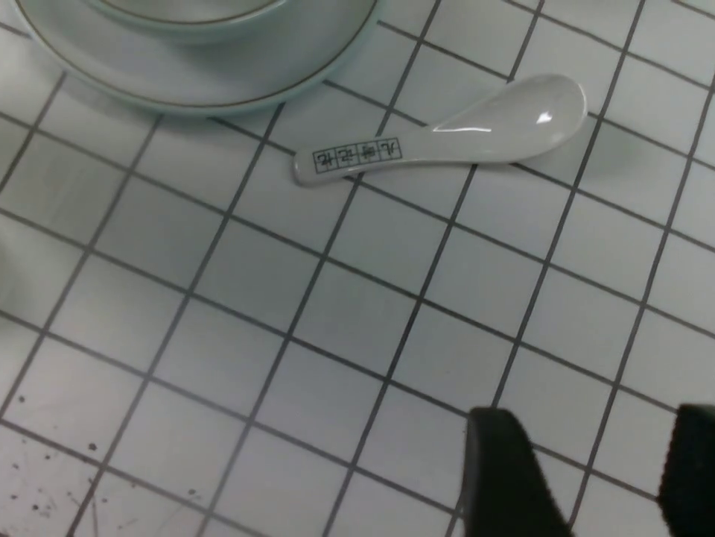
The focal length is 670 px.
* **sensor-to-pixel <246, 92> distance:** 31 centimeters.
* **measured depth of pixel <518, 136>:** 31 centimeters.
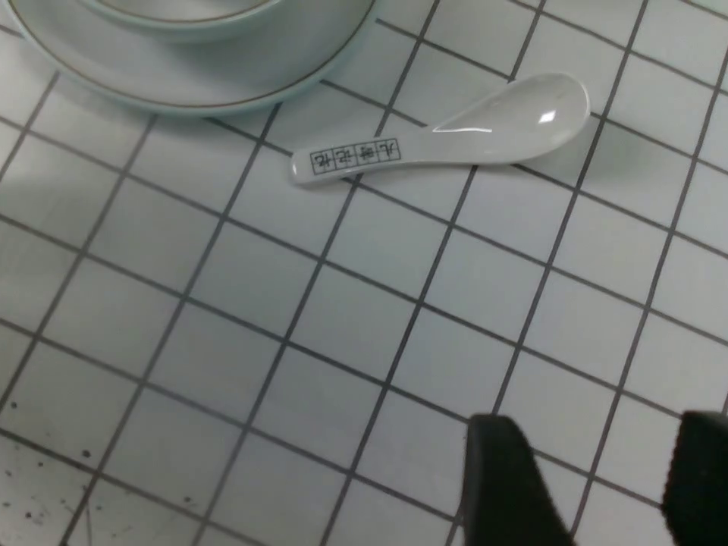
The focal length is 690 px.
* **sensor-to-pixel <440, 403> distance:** 30 centimeters.
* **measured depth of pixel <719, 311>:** 32 centimeters.
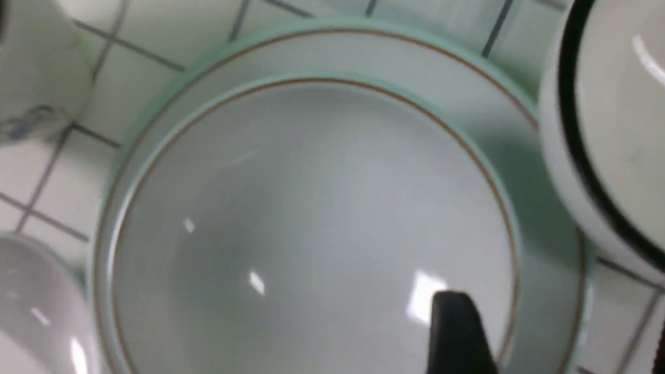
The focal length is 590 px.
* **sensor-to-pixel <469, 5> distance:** 23 centimeters.
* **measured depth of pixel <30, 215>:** 25 centimeters.
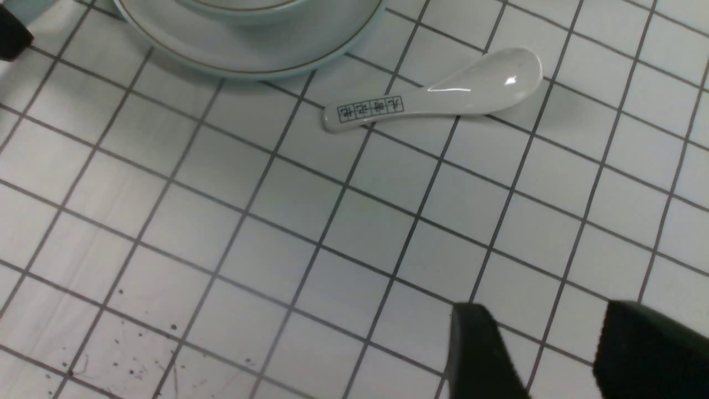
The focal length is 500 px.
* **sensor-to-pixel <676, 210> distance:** 32 centimeters.
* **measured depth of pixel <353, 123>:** 31 centimeters.
